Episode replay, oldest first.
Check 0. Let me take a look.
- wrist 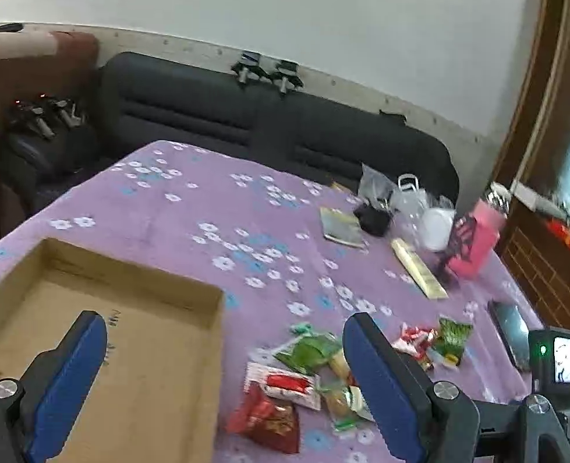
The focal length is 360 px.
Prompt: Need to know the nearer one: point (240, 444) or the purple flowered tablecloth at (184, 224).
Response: Point (240, 444).

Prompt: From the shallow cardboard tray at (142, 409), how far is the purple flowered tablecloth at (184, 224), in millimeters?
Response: 308 millimetres.

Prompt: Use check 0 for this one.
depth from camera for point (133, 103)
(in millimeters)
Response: 1480 millimetres.

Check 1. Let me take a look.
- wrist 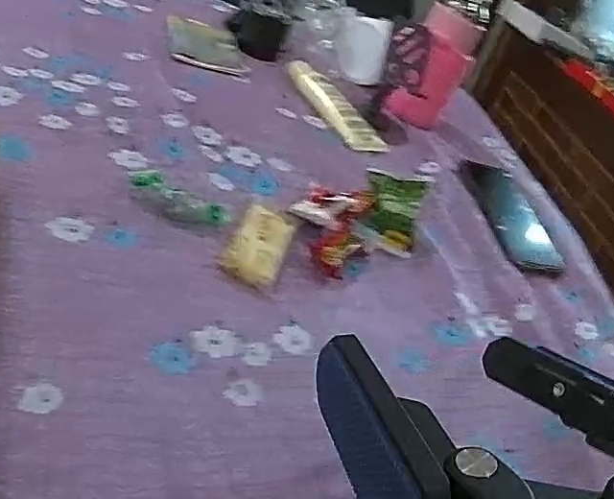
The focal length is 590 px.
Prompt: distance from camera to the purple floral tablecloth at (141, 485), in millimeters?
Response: 237 millimetres.

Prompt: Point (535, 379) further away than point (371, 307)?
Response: Nope.

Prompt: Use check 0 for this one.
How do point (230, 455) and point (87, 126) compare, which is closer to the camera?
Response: Point (230, 455).

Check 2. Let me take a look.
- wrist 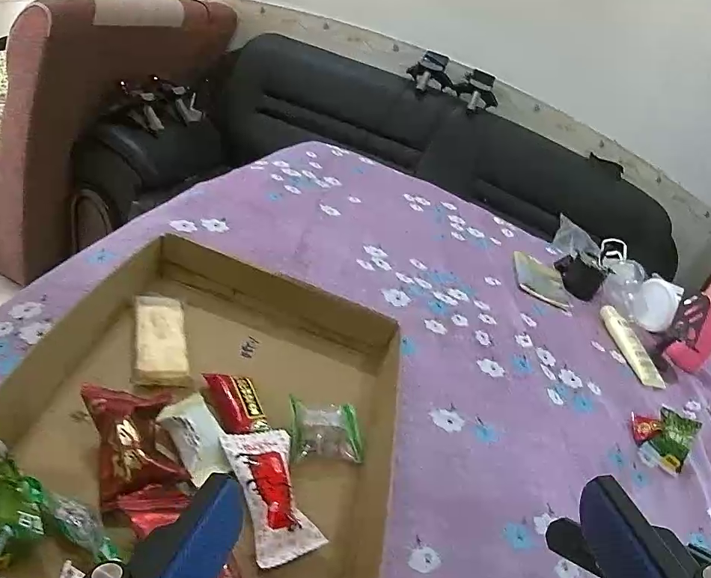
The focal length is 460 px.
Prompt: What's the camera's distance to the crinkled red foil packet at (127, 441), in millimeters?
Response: 194 millimetres.

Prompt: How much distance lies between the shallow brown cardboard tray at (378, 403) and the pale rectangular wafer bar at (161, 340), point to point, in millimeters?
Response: 152 millimetres.

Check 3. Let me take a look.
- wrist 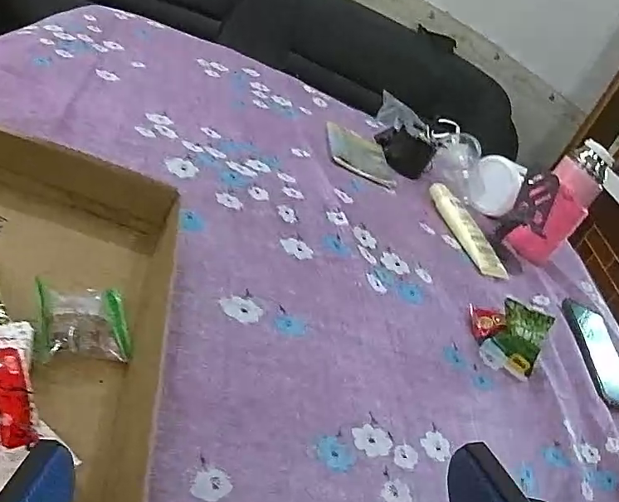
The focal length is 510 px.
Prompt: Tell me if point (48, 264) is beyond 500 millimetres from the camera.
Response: Nope.

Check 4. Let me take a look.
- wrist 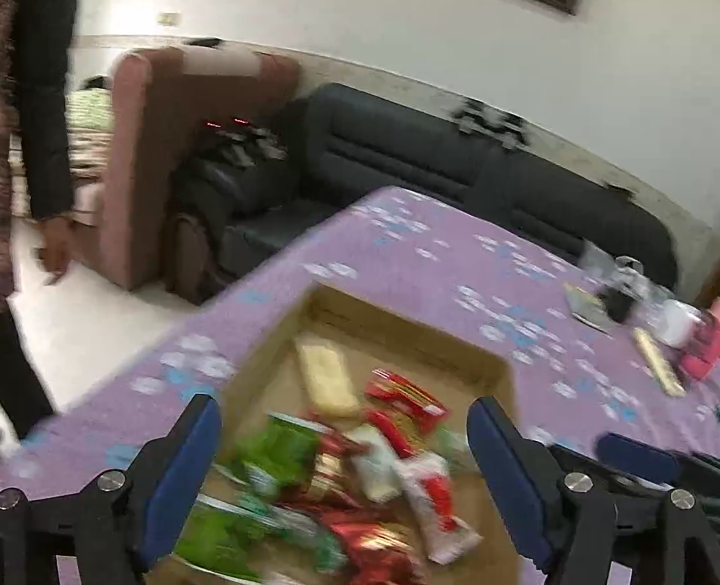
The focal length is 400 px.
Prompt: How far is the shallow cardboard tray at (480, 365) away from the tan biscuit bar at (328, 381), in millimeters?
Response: 152 millimetres.

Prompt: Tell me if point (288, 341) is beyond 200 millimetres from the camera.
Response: Yep.

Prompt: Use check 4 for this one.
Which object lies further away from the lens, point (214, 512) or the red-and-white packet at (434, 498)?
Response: The red-and-white packet at (434, 498).

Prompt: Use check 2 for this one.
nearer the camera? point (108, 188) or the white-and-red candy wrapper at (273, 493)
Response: The white-and-red candy wrapper at (273, 493).

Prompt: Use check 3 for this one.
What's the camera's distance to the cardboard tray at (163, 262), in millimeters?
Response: 267 millimetres.

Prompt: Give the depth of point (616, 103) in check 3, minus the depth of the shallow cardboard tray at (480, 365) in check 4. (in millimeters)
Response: 1191 millimetres.

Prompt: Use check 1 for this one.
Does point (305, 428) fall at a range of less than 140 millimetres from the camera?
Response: Nope.

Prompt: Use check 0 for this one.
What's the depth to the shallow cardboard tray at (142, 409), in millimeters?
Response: 243 millimetres.

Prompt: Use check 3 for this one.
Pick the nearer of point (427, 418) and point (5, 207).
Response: Point (5, 207).

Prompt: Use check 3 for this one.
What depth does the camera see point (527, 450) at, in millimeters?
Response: 340 millimetres.

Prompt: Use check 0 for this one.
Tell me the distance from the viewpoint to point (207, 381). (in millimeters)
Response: 262 millimetres.

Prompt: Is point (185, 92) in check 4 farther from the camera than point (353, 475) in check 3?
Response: Yep.

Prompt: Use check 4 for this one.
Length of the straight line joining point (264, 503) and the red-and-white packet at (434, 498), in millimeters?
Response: 107 millimetres.

